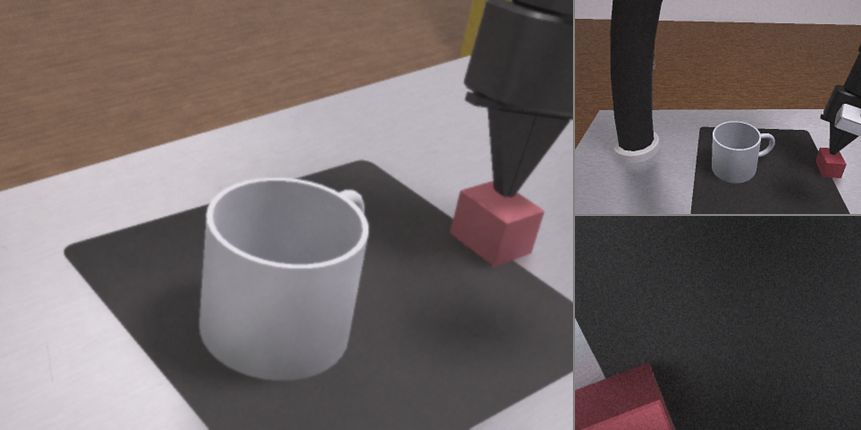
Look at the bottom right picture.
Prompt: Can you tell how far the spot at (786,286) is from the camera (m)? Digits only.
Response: 0.164

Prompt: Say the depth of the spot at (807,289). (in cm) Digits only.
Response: 16.7

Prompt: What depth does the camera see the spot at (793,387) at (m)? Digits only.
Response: 0.177

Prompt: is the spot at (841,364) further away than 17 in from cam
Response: No.

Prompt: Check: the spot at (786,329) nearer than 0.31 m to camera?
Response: Yes.

